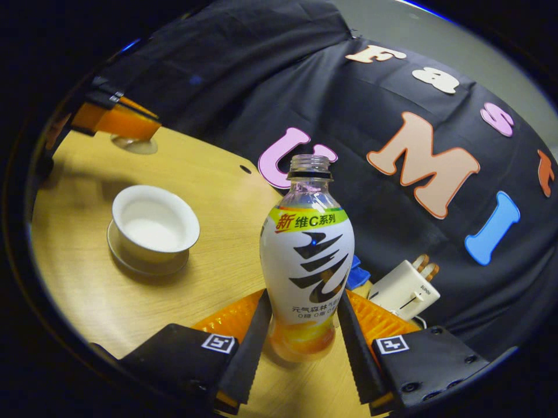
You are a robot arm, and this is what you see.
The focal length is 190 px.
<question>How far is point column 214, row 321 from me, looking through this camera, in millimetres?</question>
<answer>about 88 mm</answer>
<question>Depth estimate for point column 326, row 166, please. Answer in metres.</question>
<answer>about 0.099 m</answer>
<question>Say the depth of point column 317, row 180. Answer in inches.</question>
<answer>about 3.8 in</answer>
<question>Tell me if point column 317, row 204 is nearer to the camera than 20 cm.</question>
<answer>yes</answer>
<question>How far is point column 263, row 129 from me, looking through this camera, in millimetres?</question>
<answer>about 836 mm</answer>
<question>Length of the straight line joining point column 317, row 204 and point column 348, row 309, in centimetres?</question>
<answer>about 7.9 cm</answer>
